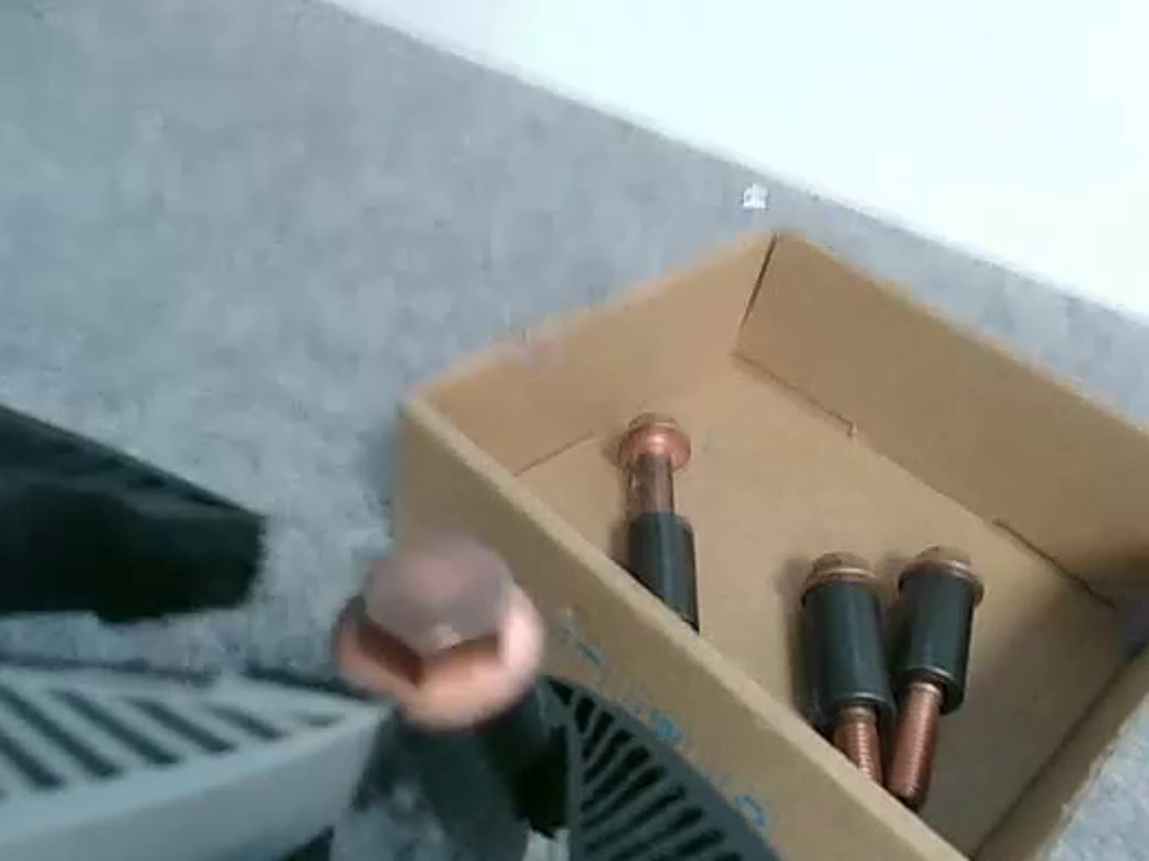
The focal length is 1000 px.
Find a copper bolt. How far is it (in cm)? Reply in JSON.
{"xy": [651, 450], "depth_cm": 28.1}
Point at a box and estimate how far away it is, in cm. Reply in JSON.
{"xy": [853, 423], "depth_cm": 31.5}
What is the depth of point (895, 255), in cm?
41.0
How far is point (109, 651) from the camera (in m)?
0.23
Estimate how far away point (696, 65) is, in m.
0.44
